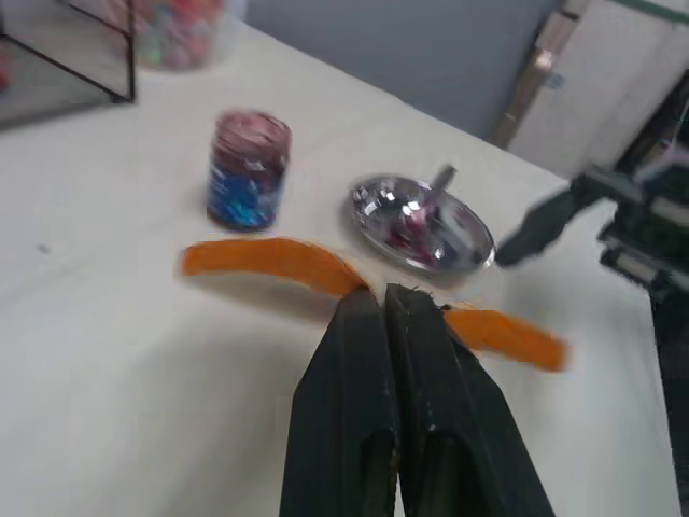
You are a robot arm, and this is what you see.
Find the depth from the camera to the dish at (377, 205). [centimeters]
About 41 cm.
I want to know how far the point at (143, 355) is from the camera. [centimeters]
24 cm or so.
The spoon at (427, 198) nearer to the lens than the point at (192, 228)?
nope
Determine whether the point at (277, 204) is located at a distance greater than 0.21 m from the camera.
yep
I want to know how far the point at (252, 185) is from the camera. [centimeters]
Somewhere near 31 cm.
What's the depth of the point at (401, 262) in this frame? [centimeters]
The depth is 35 cm.
